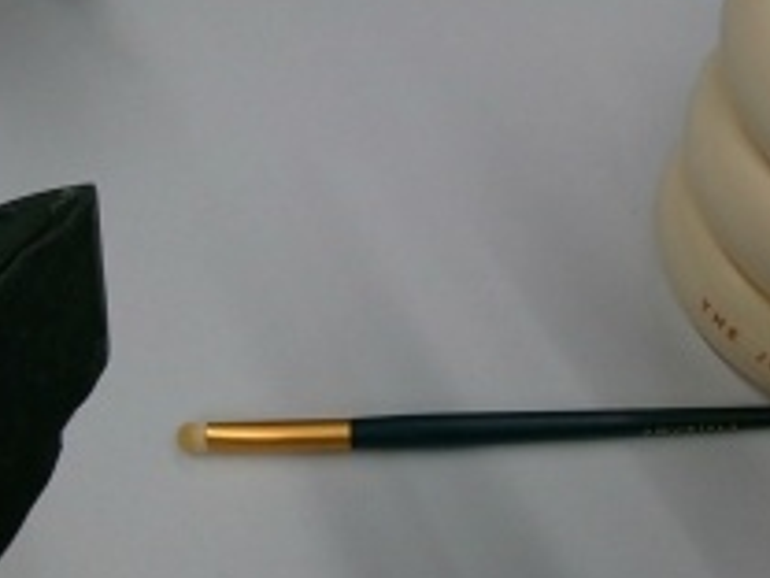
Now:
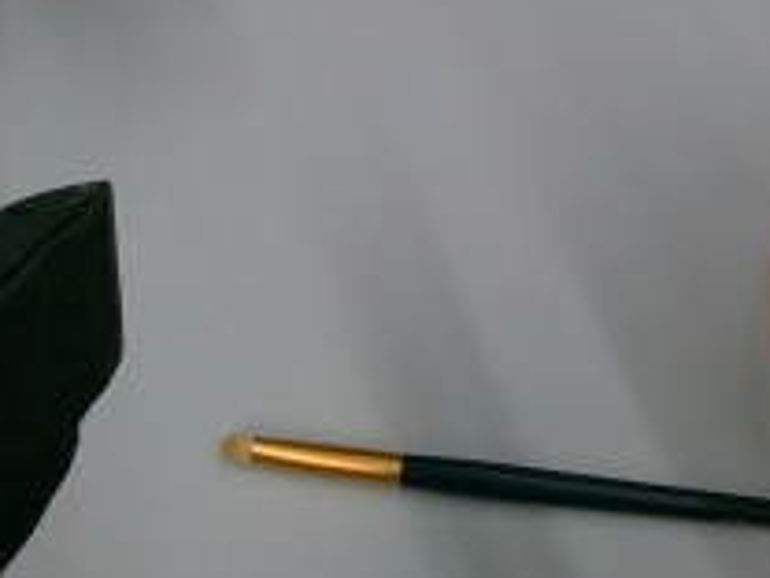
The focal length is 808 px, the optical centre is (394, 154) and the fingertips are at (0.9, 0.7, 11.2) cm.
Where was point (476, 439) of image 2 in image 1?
[413, 397]
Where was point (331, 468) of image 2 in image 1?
[285, 441]
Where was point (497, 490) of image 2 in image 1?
[444, 438]
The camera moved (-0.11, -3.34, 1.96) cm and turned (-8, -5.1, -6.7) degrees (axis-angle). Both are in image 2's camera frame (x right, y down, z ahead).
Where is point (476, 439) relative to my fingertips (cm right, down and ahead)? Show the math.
Match in image 1: (413, 397)
Lens distortion: small
With the camera's turn undone = (413, 397) rotated by (8, 5.1, 6.7) degrees = (462, 284)
Disparity in y = 284 − 439 = -155 px
Pixels from centre = 284 − 154 = 130 px
Depth = (focal length × move down − pixels from centre × move ahead) ÷ disparity = (808 × (-3.34) − 130 × 1.96) ÷ (-155) = (-2698.72 − 254.8) ÷ (-155) = -2953.52 ÷ (-155) = 19.1 cm
Right of the camera = (x − centre x) × depth ÷ focal length = (476 − 394) × 19.1 ÷ 808 = 1.9 cm
Down from the camera = (y − centre y) × depth ÷ focal length = (439 − 154) × 19.1 ÷ 808 = 6.7 cm
Offset = (right, down, depth) − fingertips = (1.9, 6.7, 19.1) − (0.9, 0.7, 11.2) = (1.0, 6.0, 7.9) cm
If I closed now, would that point be between the fingertips? no
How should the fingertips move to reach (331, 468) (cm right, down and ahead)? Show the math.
Match in image 1: (285, 441)
Lens distortion: small
With the camera's turn undone = (285, 441) rotated by (8, 5.1, 6.7) degrees = (335, 308)
Disparity in y = 308 − 468 = -160 px
Pixels from centre = 308 − 154 = 154 px
Depth = (focal length × move down − pixels from centre × move ahead) ÷ disparity = (808 × (-3.34) − 154 × 1.96) ÷ (-160) = (-2698.72 − 301.84) ÷ (-160) = -3000.56 ÷ (-160) = 18.8 cm
Right of the camera = (x − centre x) × depth ÷ focal length = (331 − 394) × 18.8 ÷ 808 = -1.5 cm
Down from the camera = (y − centre y) × depth ÷ focal length = (468 − 154) × 18.8 ÷ 808 = 7.3 cm
Offset = (right, down, depth) − fingertips = (-1.5, 7.3, 18.8) − (0.9, 0.7, 11.2) = (-2.4, 6.6, 7.6) cm
If I closed now, would that point be between the fingertips? no
